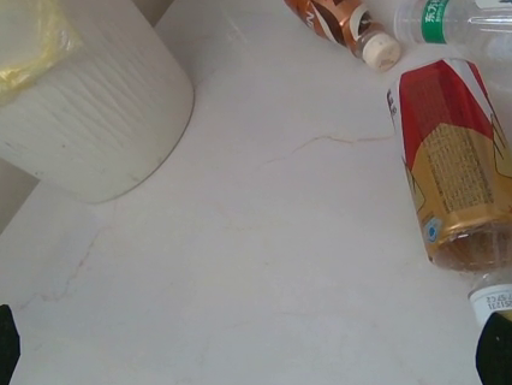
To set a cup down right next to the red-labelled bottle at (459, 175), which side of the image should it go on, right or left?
right
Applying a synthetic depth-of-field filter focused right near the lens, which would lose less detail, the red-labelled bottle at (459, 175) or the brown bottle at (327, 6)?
the red-labelled bottle
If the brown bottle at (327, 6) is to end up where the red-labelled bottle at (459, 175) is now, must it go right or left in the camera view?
right
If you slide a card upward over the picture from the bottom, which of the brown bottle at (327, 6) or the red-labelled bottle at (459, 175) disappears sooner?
the red-labelled bottle
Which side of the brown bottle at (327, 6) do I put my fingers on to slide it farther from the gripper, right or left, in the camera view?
left
